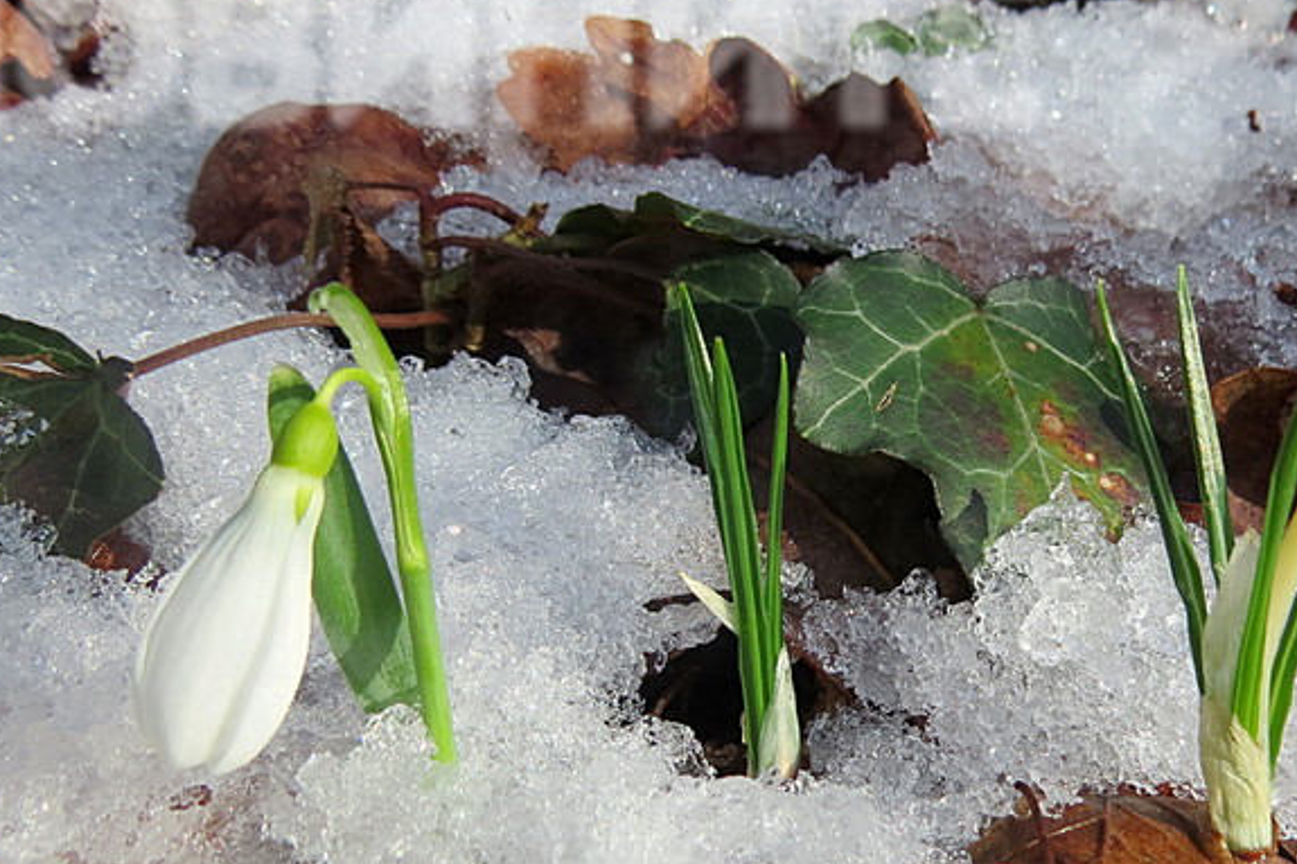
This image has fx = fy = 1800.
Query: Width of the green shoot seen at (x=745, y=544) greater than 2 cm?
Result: nope
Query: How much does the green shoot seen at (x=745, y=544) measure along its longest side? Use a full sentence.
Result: The overall length of the green shoot seen at (x=745, y=544) works out to 4.5 cm.
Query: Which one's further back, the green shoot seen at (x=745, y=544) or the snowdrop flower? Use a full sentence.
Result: Between the green shoot seen at (x=745, y=544) and the snowdrop flower, the greater distance from the camera belongs to the green shoot.
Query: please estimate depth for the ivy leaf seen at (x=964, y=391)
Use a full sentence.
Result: The distance between the lens and the ivy leaf seen at (x=964, y=391) is 19.2 cm.
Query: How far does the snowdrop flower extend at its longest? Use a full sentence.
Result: At its longest, the snowdrop flower measures roughly 2.9 cm.
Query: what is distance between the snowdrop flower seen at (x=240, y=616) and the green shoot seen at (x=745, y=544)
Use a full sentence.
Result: The segment joining the snowdrop flower seen at (x=240, y=616) and the green shoot seen at (x=745, y=544) has a length of 4.3 cm.
